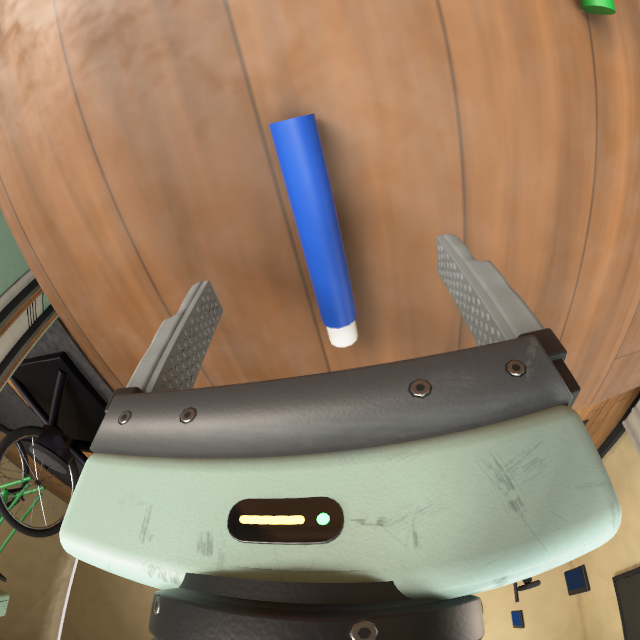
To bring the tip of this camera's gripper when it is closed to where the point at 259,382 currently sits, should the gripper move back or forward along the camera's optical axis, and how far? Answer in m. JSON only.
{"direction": "back", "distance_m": 0.081}

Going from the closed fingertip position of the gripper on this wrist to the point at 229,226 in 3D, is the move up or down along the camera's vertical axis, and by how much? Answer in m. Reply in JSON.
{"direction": "up", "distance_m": 0.041}

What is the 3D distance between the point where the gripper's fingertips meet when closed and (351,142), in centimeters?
8.8

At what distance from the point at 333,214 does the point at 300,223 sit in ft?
0.066

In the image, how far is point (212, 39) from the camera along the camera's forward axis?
128 millimetres

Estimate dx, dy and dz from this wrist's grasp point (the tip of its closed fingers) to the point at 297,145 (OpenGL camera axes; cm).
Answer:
(-1.3, 6.9, 0.1)

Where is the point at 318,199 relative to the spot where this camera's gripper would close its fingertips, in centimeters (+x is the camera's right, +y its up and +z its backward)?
(-0.2, 4.5, -1.8)

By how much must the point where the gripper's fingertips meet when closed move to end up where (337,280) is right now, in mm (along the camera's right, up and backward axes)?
(10, 3, -51)

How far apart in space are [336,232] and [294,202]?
31 mm

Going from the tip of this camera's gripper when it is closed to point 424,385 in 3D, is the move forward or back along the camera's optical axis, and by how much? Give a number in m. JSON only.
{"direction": "back", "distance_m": 0.092}

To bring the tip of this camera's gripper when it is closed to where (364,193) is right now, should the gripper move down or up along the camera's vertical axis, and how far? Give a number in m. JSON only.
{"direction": "up", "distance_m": 0.058}

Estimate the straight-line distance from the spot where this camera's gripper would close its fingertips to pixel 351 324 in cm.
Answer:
8.5

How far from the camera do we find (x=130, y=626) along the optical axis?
2.636m

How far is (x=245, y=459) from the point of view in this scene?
5.5 cm

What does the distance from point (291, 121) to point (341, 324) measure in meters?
0.136

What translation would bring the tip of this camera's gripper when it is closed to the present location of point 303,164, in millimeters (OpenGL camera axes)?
(-10, 61, -5)

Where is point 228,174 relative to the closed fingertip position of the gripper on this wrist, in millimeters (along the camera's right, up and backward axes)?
(-59, 70, -31)

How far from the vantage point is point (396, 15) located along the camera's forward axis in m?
0.119

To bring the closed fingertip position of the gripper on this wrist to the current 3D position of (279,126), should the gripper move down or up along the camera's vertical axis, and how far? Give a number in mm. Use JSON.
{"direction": "up", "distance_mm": 79}

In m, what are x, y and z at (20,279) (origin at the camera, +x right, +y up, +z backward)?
(-0.635, 0.086, -0.463)
